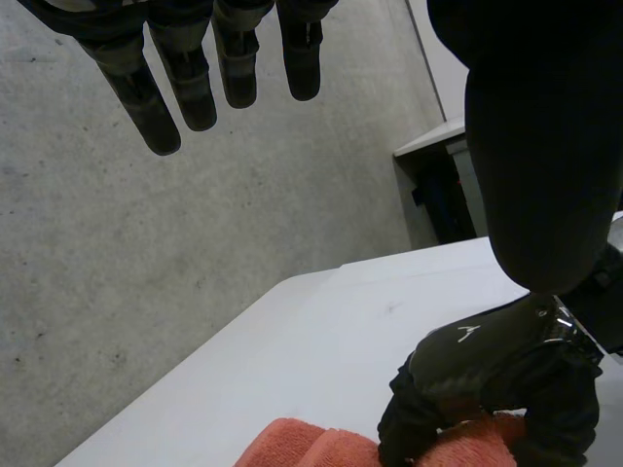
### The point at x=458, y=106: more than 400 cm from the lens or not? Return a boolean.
False

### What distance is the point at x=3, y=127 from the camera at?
About 55.6 cm

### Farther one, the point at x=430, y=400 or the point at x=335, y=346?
The point at x=335, y=346

